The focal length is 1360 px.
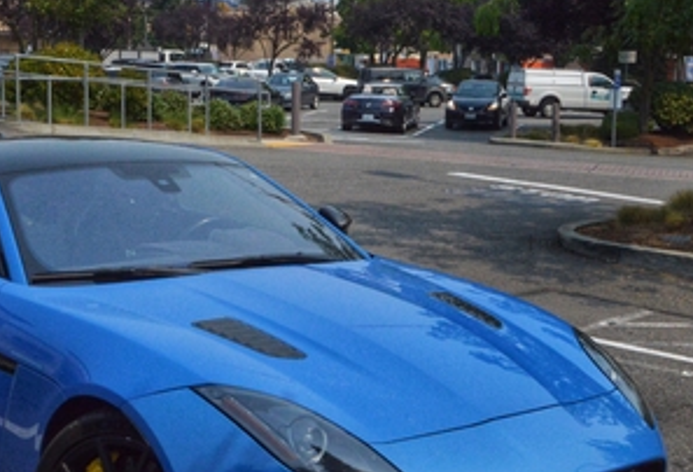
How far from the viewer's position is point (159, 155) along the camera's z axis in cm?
575

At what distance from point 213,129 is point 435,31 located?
155 ft

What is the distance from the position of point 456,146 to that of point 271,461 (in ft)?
85.3

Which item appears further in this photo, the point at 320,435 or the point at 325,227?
the point at 325,227

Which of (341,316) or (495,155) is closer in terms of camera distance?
(341,316)

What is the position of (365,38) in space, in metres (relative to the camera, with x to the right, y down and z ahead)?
(1.02, -11.15, 77.12)

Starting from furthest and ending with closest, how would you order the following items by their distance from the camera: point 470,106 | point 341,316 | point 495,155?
point 470,106 > point 495,155 > point 341,316

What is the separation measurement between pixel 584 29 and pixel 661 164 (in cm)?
1474

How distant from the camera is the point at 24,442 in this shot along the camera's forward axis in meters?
4.40

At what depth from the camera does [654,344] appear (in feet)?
28.8

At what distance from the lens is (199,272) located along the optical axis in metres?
4.96

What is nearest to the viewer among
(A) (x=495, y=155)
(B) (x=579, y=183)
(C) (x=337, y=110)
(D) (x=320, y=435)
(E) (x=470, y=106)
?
(D) (x=320, y=435)

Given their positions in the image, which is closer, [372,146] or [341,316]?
[341,316]

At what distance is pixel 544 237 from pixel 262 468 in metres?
10.4

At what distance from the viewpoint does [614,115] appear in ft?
100

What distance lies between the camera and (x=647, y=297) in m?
10.5

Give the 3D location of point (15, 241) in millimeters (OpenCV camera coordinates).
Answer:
(-1217, 22, 4899)

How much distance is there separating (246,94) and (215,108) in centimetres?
1369

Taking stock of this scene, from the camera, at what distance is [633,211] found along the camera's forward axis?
1389 centimetres

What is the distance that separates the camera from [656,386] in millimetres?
7590

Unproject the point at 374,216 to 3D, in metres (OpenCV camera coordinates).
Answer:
(0.29, -0.21, 14.55)

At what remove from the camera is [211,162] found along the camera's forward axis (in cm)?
592

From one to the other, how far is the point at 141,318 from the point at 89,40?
51.1 m
